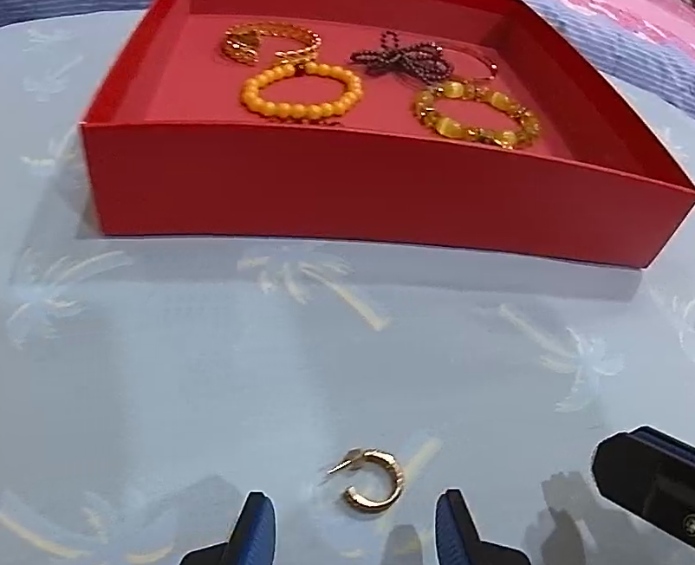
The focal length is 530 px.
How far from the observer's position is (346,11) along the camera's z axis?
352 mm

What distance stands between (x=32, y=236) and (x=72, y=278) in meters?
0.032

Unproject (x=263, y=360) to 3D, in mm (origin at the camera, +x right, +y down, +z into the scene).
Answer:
(-26, 24, 162)

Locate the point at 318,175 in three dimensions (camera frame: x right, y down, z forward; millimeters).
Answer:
(-10, -36, 176)

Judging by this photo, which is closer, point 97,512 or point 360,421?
point 97,512

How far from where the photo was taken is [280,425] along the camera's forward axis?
0.148m

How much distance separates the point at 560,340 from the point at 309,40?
0.244m

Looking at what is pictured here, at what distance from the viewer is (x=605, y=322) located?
20.0cm

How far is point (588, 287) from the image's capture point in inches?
8.36

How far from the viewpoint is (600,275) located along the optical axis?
0.720ft

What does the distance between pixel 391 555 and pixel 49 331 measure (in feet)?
0.415

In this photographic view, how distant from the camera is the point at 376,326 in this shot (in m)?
0.178

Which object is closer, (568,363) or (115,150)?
(115,150)

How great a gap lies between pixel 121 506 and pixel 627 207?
0.688 feet

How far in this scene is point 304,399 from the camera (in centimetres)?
15.5

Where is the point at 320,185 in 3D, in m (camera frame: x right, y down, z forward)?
(-0.009, -0.033, 0.179)

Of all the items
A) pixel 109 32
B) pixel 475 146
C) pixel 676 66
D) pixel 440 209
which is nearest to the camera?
pixel 475 146

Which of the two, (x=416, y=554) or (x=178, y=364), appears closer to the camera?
(x=416, y=554)

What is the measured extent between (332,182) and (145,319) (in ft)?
0.251

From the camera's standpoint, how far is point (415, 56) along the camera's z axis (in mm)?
318

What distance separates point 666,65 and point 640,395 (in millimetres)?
443

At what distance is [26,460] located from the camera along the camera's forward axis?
12.5 cm

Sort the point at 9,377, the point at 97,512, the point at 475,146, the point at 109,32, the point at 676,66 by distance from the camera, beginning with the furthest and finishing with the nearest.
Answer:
the point at 676,66
the point at 109,32
the point at 475,146
the point at 9,377
the point at 97,512
